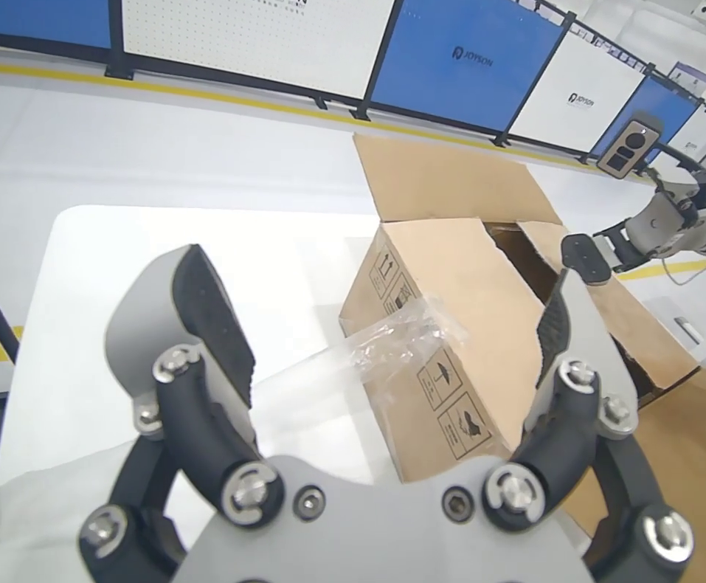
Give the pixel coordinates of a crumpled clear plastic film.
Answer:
(399, 337)

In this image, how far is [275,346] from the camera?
406 mm

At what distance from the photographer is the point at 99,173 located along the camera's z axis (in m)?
1.332

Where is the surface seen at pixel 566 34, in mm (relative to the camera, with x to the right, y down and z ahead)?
(1688, -2040, 2404)

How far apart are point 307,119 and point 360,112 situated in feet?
1.548

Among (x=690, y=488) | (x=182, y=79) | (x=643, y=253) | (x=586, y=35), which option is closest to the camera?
(x=690, y=488)

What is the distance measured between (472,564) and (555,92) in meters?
3.767

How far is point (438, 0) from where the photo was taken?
79.55 inches

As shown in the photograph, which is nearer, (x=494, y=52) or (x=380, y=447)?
(x=380, y=447)

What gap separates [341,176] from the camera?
1877 mm

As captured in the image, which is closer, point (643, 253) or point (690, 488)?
point (690, 488)

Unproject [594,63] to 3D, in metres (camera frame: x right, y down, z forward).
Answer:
(2.119, -2.003, 2.678)

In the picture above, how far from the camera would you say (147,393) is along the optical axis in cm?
8.0

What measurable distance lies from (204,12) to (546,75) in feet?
8.602

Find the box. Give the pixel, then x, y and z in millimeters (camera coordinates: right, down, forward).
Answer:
(465, 280), at (101, -10, 310)

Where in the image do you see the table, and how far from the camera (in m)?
(123,250), 0.423 m

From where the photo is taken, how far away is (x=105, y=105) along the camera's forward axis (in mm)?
1626

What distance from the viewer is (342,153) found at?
2039mm

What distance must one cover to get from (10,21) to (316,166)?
163.0 centimetres

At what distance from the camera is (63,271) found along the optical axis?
0.384 metres
